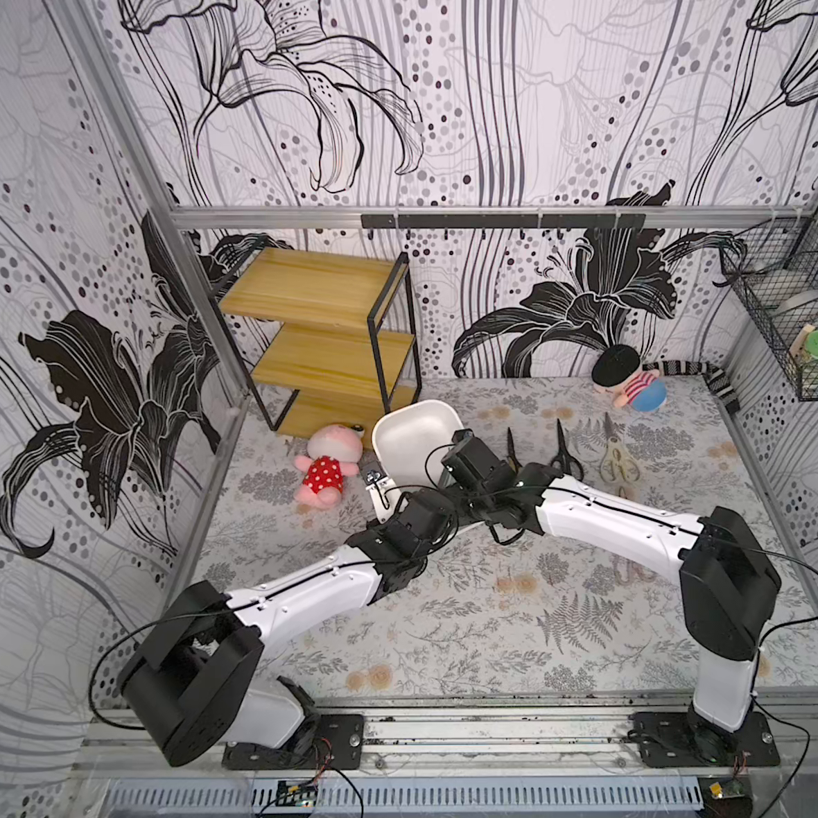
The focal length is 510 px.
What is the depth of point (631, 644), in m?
0.844
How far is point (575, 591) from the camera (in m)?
0.903
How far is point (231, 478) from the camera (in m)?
1.068
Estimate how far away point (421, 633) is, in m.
0.858
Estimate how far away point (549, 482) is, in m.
0.624
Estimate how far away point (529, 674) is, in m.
0.816
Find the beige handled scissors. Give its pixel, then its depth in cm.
(614, 465), 106.7 cm
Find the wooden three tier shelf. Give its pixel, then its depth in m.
(317, 341), 1.068 m
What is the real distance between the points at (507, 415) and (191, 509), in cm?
71.1
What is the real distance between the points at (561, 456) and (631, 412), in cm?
21.9
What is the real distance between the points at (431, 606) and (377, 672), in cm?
13.5
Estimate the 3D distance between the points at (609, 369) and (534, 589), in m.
0.537
